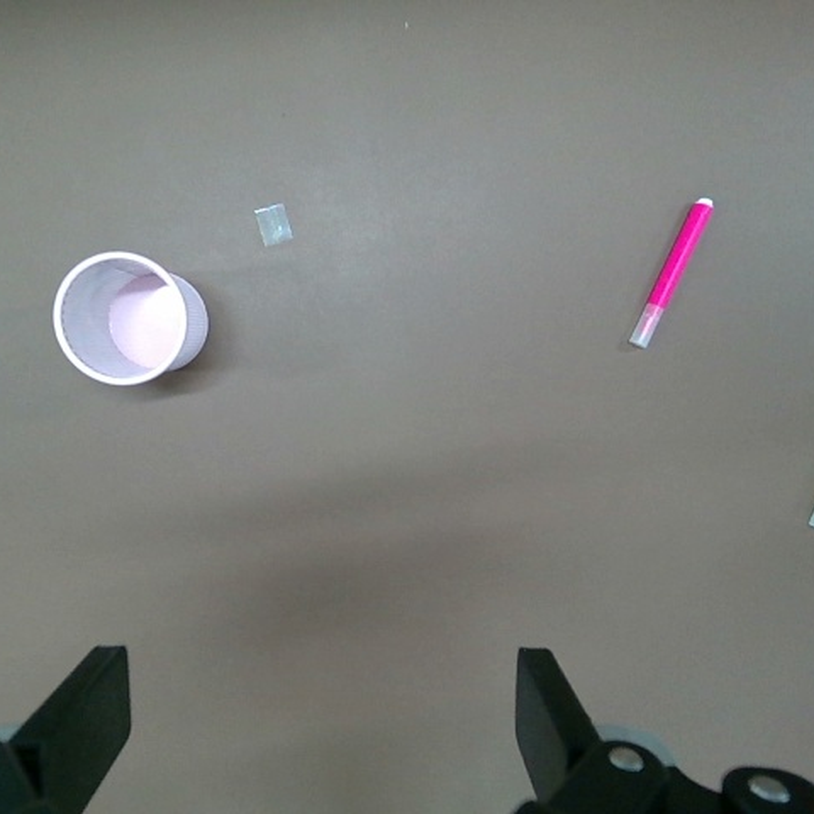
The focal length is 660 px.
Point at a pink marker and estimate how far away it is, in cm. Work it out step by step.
Pixel: (697, 219)
Endpoints: (636, 345), (707, 199)
Size in pixels = sqrt((707 - 636)^2 + (345 - 199)^2) = 162 px
Physical size: about 13.2 cm
Depth = focal length * physical size / size in pixels = 660 * 13.2 / 162 = 53.8 cm
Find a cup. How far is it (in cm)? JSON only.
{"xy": [129, 321], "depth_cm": 52.7}
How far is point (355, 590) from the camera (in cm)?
57.2
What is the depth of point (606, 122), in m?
0.53
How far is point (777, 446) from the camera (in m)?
0.57
